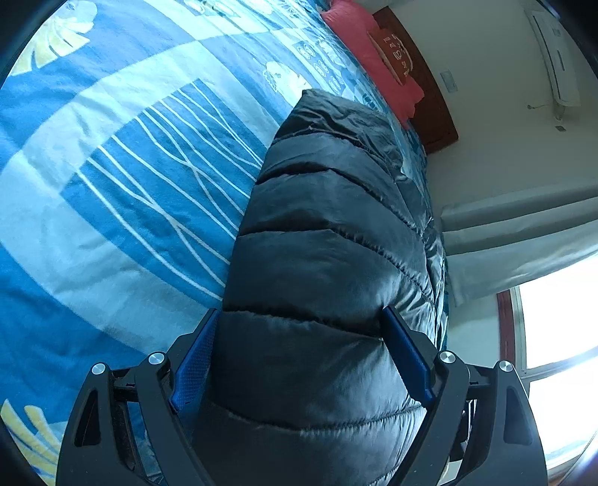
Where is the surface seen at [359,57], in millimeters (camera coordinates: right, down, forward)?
(292, -944, 796)

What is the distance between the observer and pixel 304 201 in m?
0.12

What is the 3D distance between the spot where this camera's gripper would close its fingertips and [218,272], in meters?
0.06

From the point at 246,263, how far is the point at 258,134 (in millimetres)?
133

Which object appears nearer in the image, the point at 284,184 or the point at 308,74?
the point at 284,184

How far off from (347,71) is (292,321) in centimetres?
75.4

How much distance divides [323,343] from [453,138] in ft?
6.51

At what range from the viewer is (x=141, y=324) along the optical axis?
0.304 feet

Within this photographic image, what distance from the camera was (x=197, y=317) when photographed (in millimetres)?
120

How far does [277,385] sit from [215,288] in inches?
2.94

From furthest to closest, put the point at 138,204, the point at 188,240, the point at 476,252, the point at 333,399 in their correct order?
the point at 476,252
the point at 188,240
the point at 138,204
the point at 333,399

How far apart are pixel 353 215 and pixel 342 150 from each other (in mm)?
55

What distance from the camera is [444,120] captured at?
1279 mm

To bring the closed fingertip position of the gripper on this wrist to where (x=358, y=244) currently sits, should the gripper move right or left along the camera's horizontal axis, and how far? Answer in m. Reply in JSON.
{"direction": "right", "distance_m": 0.029}

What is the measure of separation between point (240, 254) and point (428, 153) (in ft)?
6.30

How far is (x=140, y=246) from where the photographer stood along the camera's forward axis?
10.0cm

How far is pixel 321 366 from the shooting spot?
0.08 metres

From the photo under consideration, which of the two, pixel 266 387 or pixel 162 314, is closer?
pixel 266 387

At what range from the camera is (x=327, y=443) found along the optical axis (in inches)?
2.70

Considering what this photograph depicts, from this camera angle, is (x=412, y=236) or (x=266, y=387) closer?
(x=266, y=387)

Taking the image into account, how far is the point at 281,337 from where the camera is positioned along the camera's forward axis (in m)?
0.09

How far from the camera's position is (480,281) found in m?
0.69

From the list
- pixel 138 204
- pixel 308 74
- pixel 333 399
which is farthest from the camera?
pixel 308 74

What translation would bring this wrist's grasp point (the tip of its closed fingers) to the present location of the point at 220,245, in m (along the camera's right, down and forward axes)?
(-0.051, -0.038, 0.012)

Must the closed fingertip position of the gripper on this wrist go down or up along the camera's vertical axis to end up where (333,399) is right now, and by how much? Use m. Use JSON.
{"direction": "down", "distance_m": 0.027}

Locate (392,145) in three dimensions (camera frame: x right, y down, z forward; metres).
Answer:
(0.080, -0.090, 0.173)

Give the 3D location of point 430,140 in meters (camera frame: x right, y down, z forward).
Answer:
(1.011, -0.854, 1.422)
